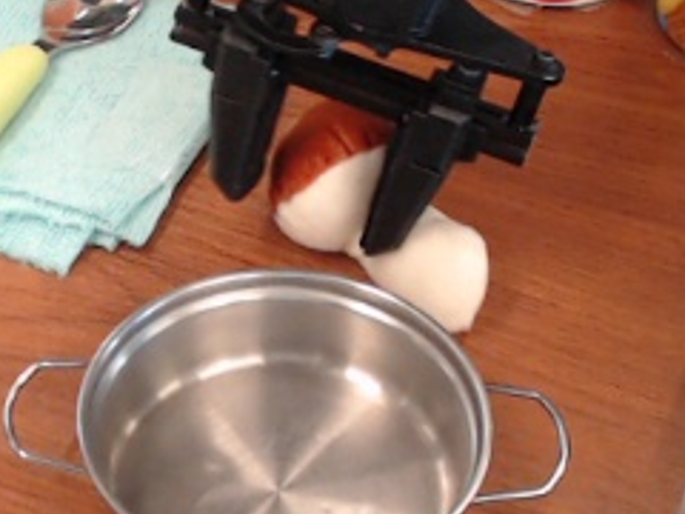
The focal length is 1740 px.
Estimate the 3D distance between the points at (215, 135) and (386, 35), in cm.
5.8
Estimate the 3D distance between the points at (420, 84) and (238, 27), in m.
0.051
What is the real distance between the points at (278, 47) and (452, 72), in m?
0.046
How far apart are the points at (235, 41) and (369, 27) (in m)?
0.037
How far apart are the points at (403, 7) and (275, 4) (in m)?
0.041
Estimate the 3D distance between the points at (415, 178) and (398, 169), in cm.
0.5
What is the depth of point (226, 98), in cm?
46.5
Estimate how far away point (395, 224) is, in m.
0.470
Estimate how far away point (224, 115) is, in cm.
46.8
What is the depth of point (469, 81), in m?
0.455
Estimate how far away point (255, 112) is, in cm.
46.5
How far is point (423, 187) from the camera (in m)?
0.460
